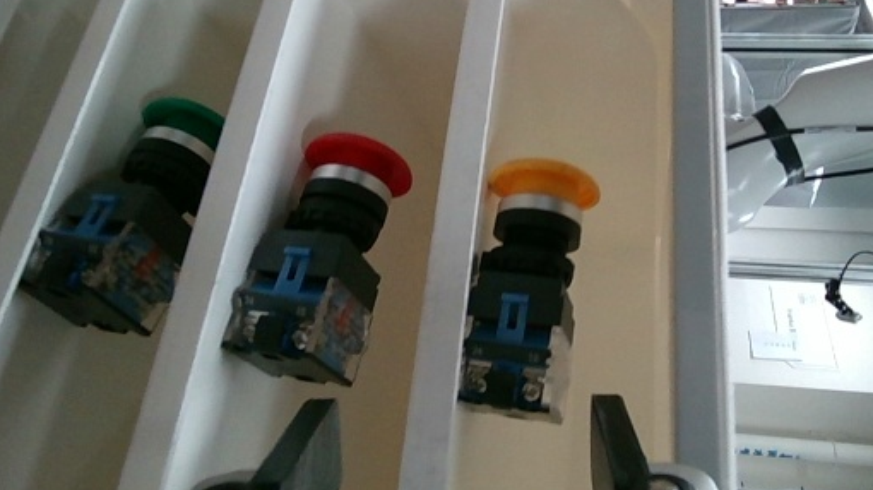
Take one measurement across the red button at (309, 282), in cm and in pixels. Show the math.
True span ≈ 7.7 cm
Edges: (284, 376), (351, 135)
Apparent span = √((351 - 284)² + (376 - 135)²) = 250 px
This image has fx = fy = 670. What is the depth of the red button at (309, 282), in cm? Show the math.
Depth = focal length · true span / apparent span = 670 · 7.7 / 250 = 20.6 cm
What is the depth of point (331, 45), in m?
0.237
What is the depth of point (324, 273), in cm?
19.3
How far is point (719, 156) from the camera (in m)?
0.170
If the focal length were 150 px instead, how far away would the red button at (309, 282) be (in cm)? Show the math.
Depth = focal length · true span / apparent span = 150 · 7.7 / 250 = 4.6 cm
